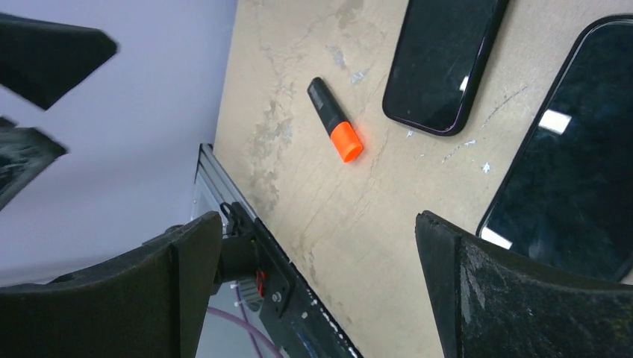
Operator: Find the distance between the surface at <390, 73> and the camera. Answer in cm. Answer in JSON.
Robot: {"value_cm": 27.6}
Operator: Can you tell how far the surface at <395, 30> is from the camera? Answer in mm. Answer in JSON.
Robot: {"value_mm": 280}
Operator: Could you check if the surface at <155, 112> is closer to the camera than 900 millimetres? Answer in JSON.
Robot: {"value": true}
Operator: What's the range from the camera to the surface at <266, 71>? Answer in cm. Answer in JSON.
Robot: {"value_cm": 45.8}
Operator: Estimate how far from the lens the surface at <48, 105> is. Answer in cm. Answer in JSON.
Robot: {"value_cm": 20.5}
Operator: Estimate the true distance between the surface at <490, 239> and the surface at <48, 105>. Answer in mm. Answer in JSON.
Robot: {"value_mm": 300}
